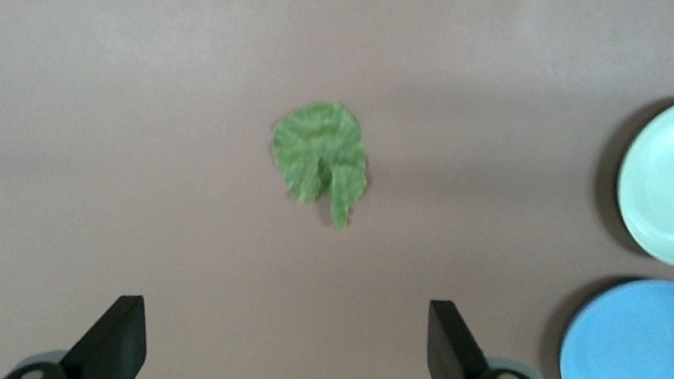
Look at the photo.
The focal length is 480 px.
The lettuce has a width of 9.7 cm.
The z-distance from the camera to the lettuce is 54.2 cm.
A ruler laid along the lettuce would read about 14.4 cm.
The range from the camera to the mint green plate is 55.0 cm.
